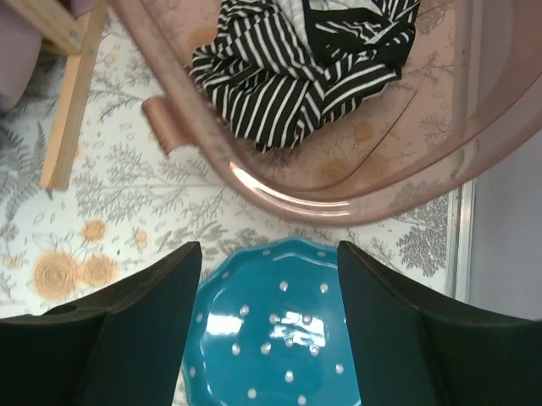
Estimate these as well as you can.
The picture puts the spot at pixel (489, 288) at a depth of 31.1 cm.
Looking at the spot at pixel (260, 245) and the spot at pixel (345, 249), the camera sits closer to the spot at pixel (345, 249).
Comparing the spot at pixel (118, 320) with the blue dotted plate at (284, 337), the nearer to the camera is the spot at pixel (118, 320).
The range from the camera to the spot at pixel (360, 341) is 11.2 cm.
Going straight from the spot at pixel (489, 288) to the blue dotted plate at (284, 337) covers 20.0 cm.
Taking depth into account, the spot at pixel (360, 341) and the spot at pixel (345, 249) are 3.6 cm apart.
